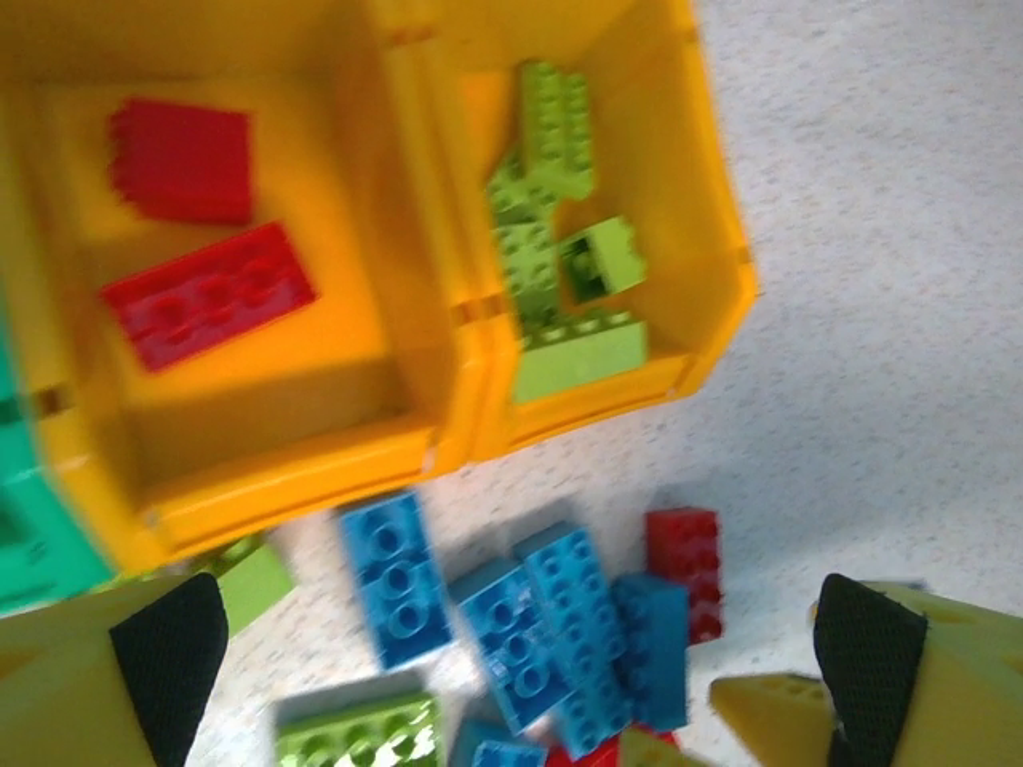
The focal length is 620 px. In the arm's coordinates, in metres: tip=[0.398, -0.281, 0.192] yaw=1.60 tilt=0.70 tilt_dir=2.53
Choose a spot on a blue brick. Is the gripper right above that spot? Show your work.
Blue brick: pixel (386, 542)
Going straight down, the gripper lands at: (341, 504)
Error right in the picture ~ 0.020 m
Error up in the picture ~ -0.018 m
Picture right, in the arm's axes = (cos(yaw), sin(yaw)) = (cos(1.60), sin(1.60)) = (-0.029, 1.000)
Picture up, in the arm's axes = (-sin(yaw), cos(yaw)) = (-1.000, -0.029)
Move = error right * picture right + error up * picture up = 0.020 * (-0.029, 1.000) + (-0.018) * (-1.000, -0.029) = (0.017, 0.021) m
Target = tip + move = (0.398, -0.281) + (0.017, 0.021) = (0.415, -0.260) m
Length of the move = sqrt(0.017**2 + 0.021**2) = 0.027 m
Lined up (within 0.02 m)? 0.027 >= 0.02, so no
